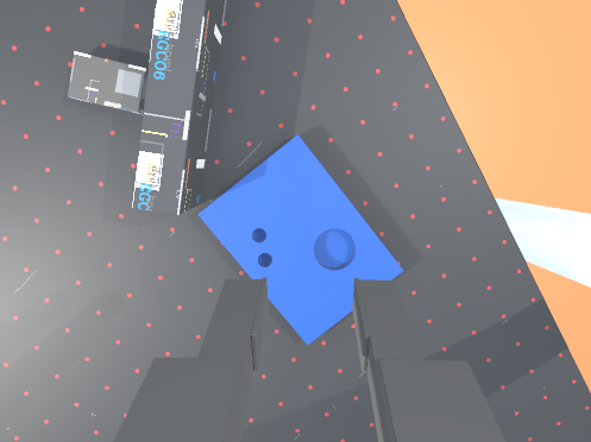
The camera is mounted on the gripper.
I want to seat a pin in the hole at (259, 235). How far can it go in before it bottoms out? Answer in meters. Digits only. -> 0.015
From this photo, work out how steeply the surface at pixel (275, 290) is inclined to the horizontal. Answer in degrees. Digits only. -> 0
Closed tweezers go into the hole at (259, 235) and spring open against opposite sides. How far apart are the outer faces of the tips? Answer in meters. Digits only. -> 0.014
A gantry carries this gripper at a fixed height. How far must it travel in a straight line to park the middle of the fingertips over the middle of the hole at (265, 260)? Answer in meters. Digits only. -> 0.057
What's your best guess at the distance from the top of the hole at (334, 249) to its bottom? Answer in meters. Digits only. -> 0.010
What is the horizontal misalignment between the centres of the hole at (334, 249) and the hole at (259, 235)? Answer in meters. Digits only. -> 0.077
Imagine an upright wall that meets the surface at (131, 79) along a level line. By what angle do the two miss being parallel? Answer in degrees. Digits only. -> 90
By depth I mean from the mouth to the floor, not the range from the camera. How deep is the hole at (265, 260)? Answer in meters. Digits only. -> 0.016
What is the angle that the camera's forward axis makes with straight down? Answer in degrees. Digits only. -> 9
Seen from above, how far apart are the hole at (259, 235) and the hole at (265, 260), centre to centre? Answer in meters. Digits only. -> 0.026
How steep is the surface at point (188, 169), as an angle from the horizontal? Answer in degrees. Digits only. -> 89
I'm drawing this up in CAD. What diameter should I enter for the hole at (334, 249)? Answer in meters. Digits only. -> 0.043
